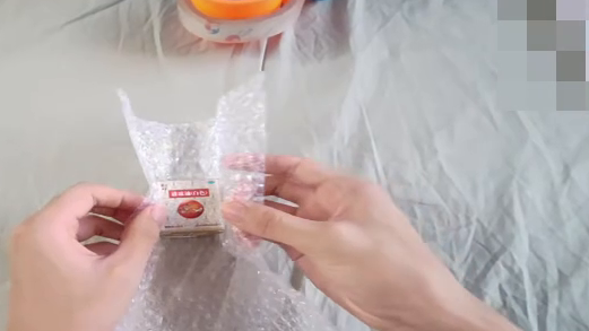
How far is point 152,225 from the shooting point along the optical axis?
183 millimetres

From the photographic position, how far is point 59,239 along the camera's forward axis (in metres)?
0.14

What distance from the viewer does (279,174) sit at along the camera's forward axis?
0.23 meters

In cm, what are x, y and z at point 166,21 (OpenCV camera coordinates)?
(-11.5, -17.1, 34.0)

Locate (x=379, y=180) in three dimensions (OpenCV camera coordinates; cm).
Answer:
(6.1, 1.8, 31.8)

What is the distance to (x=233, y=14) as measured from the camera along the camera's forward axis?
304mm

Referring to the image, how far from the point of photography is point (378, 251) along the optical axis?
0.17 metres

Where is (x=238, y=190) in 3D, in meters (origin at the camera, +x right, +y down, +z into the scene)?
(-0.032, 0.019, 0.215)

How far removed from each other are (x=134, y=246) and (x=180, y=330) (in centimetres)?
10.8

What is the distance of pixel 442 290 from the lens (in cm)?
17.5

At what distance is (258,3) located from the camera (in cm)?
30.8

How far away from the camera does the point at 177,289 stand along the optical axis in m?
0.23

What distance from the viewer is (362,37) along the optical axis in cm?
37.5
